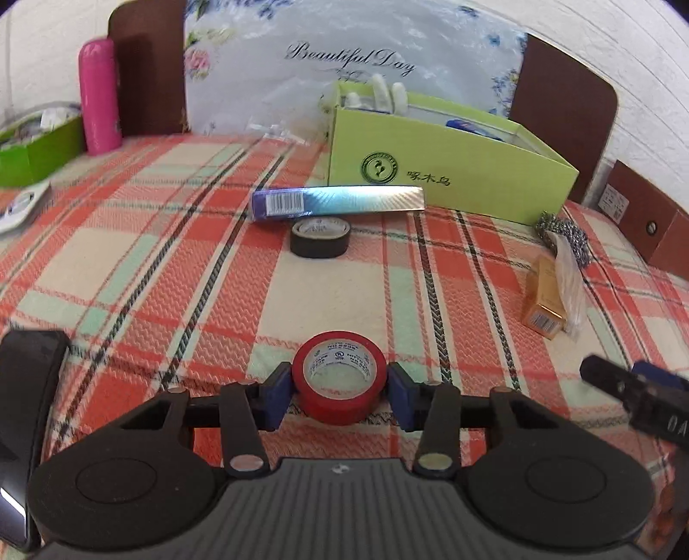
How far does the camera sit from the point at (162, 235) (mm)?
231 mm

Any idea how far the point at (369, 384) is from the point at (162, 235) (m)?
0.205 m

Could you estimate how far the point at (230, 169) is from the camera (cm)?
31.9 cm

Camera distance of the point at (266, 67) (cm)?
35.3 cm

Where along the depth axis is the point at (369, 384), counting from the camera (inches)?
5.4 in

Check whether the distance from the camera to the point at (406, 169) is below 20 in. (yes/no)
Yes

